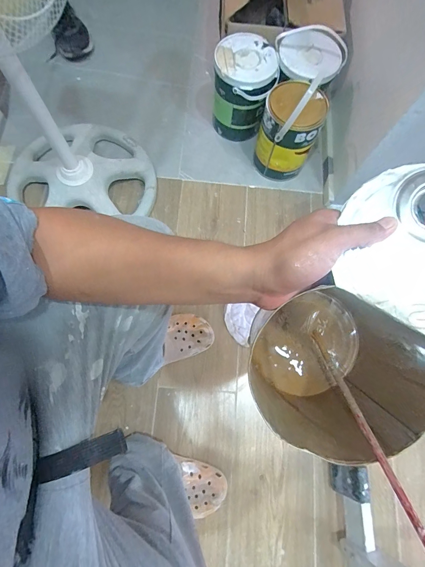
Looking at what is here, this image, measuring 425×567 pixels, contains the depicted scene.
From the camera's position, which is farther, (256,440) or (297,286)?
(256,440)

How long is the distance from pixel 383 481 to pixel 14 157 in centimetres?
136.2

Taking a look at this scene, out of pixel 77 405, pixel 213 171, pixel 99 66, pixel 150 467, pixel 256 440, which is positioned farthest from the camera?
pixel 99 66

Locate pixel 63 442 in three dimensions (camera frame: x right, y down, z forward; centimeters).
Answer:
(-16.1, 17.2, 32.3)

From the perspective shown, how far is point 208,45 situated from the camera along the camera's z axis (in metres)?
1.082

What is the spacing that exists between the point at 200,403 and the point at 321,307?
45.8 centimetres

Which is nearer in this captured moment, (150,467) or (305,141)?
(150,467)

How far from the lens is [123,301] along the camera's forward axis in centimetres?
29.7

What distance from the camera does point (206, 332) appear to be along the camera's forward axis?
769 millimetres

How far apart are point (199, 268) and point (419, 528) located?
26.3 cm

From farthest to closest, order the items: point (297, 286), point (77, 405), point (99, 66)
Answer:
point (99, 66)
point (77, 405)
point (297, 286)

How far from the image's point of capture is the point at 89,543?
0.311 meters

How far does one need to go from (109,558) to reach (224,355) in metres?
0.519

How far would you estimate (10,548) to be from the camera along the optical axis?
25.3cm

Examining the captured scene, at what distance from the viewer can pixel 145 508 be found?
483 mm

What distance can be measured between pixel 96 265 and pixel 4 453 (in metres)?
0.186

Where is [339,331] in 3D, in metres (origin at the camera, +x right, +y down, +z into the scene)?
(0.197, 0.074, 0.464)

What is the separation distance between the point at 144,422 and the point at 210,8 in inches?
56.48

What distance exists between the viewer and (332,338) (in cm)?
46.6

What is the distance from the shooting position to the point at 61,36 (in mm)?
1011

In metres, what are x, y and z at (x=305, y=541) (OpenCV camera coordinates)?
(0.219, 0.607, 0.705)

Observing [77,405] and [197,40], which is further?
[197,40]

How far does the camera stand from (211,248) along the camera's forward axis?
0.859 feet
